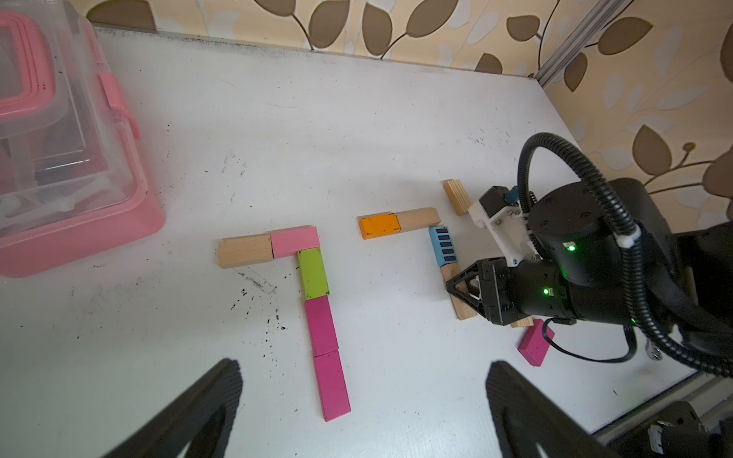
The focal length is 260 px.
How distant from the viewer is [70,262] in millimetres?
272

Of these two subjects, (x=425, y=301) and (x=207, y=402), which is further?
(x=425, y=301)

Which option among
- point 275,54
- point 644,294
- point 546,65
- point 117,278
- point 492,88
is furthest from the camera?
point 546,65

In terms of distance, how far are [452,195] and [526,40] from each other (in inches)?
20.19

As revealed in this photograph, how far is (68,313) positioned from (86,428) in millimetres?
104

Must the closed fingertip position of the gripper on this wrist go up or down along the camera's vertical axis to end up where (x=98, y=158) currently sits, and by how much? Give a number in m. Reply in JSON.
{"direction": "up", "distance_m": 0.105}

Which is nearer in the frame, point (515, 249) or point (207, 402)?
point (207, 402)

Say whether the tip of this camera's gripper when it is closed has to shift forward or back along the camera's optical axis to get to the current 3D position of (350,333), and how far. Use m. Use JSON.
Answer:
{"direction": "forward", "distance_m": 0.223}

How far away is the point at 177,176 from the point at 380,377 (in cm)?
35.7

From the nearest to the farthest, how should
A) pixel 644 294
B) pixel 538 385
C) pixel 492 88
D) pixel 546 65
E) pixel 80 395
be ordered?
pixel 644 294 → pixel 80 395 → pixel 538 385 → pixel 492 88 → pixel 546 65

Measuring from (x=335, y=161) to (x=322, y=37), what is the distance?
0.29 m

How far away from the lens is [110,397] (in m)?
0.24

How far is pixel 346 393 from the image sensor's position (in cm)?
28.3

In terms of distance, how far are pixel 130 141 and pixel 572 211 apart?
0.42 metres

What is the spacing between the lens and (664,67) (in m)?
0.54

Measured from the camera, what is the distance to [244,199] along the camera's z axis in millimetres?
353

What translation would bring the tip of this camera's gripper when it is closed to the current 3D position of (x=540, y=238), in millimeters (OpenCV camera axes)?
(139, -42, 108)

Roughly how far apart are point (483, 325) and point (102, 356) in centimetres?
44.5

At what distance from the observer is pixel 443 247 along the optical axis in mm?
391

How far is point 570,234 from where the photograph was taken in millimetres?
188

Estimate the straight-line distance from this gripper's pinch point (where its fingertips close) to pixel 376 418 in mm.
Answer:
246

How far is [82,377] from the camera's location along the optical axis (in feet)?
0.79

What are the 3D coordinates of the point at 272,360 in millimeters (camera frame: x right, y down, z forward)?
(-105, 139, 285)

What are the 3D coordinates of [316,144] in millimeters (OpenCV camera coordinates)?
(-82, -129, 424)

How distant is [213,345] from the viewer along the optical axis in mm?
277

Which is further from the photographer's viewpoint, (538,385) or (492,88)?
(492,88)

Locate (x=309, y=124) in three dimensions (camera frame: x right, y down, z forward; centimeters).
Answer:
(-9.7, -16.7, 43.9)
